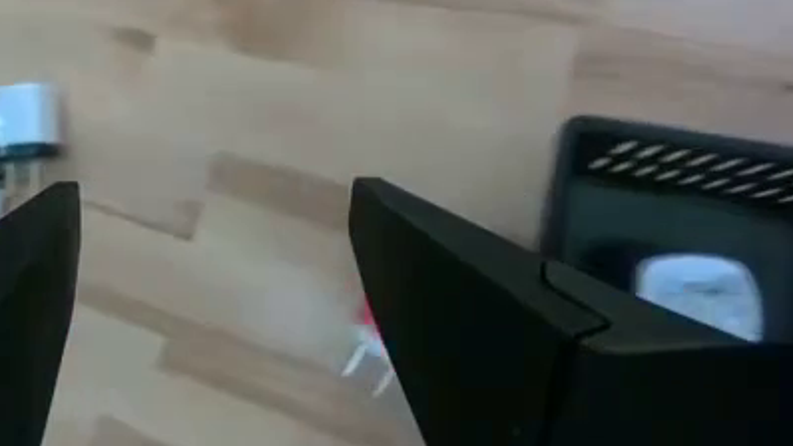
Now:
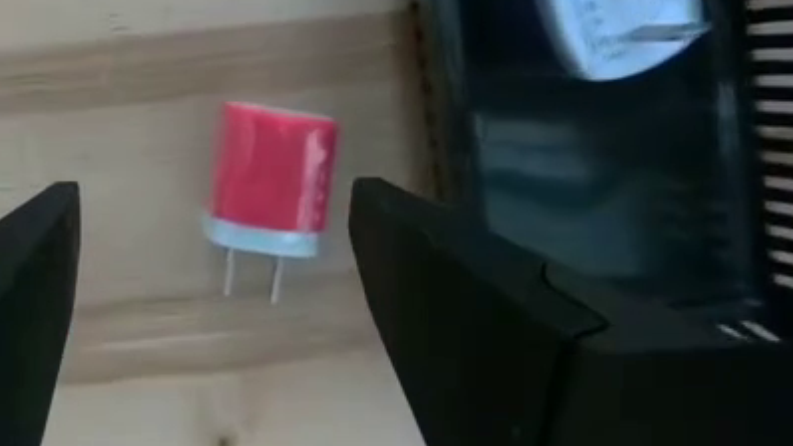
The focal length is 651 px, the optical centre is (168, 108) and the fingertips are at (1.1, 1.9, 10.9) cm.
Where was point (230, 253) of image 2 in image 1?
[359, 350]
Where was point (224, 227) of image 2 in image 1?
[363, 331]
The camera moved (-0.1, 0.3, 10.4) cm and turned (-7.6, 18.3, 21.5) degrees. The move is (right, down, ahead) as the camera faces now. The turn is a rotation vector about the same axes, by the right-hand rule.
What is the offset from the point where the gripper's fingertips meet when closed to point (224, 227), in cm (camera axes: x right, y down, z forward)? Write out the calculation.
Same point in image 1: (363, 331)
Lens distortion: small
Without the rotation = (363, 331) rotated by (7.6, -18.3, -21.5) degrees = (198, 188)
Disparity in y = 188 − 227 = -39 px
Pixels from centre = 188 − 108 = 80 px
Depth = (focal length × move down − pixels from centre × move ahead) / disparity = (651 × 0.3 − 80 × 10.4) / (-39) = (195.3 − 832) / (-39) = -636.7 / (-39) = 16.3 cm
Right of the camera = (x − centre x) × depth / focal length = (224 − 168) × 16.3 / 651 = 1.4 cm
Down from the camera = (y − centre y) × depth / focal length = (227 − 108) × 16.3 / 651 = 3.0 cm
Offset = (right, down, depth) − fingertips = (1.4, 3.0, 16.3) − (1.1, 1.9, 10.9) = (0.3, 1.1, 5.4) cm
Between the fingers? no
